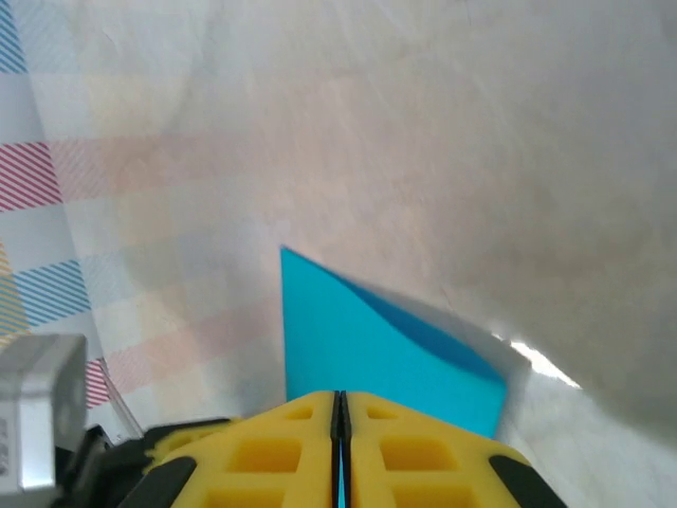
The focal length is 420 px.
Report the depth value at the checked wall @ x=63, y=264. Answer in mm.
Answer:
607
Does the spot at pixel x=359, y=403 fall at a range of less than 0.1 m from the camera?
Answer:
yes
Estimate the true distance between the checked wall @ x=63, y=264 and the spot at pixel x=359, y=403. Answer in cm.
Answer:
66.2
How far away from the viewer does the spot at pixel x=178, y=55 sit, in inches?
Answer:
7.4
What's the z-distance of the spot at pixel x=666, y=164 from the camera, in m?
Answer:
0.067
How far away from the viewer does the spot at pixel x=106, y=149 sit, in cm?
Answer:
31.9
